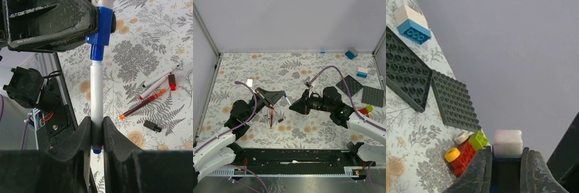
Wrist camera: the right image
Seen from the camera, point x=459, y=162 lies at a depth of 61.8 centimetres.
The distance from point x=536, y=184 to point x=538, y=30 is 74.3 centimetres.
Of point x=534, y=172 and point x=578, y=167, the camera is farther from point x=578, y=167.
The z-distance from the camera to point x=437, y=178 is 57.7 centimetres.
